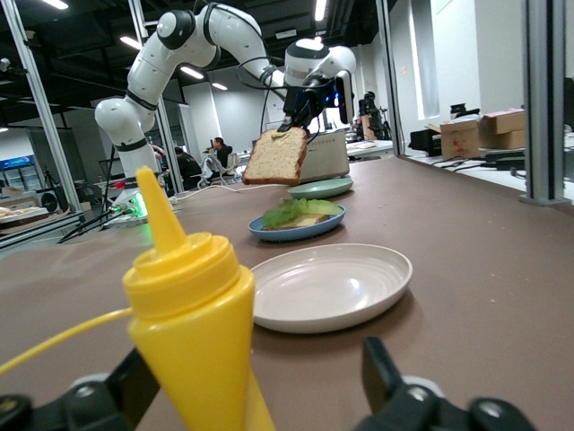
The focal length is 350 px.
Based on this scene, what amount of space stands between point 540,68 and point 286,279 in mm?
507

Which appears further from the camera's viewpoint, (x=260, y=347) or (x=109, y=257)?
(x=109, y=257)

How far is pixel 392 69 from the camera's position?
1.69m

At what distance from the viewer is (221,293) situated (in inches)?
4.29

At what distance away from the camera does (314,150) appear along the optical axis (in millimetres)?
1306

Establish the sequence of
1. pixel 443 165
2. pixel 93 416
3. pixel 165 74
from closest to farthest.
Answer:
pixel 93 416 < pixel 165 74 < pixel 443 165

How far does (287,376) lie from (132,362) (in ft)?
0.56

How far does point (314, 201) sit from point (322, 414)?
0.52 meters

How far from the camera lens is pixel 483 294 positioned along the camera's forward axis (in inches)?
13.19

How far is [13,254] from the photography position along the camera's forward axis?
93.1 centimetres

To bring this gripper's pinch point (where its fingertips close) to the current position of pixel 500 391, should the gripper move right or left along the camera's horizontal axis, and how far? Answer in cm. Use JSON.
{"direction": "right", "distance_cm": 14.4}

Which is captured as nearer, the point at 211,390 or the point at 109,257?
the point at 211,390

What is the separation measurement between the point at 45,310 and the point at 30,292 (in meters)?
0.14

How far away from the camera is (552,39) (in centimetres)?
52.0

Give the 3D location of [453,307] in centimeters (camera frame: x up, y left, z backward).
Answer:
(-8.4, -15.3, -32.1)

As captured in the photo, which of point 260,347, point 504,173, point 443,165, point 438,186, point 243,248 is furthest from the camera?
point 443,165

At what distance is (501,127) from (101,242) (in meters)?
1.48

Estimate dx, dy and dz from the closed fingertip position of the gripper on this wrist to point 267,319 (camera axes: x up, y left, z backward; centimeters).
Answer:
(-3.2, 0.8, -14.6)

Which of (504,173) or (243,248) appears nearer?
(243,248)

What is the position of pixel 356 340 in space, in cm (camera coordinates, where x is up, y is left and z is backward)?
(-10.6, -5.8, -29.6)

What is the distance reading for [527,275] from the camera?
1.166ft

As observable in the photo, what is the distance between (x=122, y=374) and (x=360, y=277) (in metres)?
0.32

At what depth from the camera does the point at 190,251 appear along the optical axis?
4.21 inches

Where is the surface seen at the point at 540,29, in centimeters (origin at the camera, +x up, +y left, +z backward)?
(28.3, -37.9, -51.9)

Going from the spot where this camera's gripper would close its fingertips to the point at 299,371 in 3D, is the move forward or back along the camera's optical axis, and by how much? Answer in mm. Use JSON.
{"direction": "forward", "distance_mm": 107}

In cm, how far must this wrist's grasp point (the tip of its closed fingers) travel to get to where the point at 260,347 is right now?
16.0

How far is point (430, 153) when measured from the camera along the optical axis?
1.58 meters
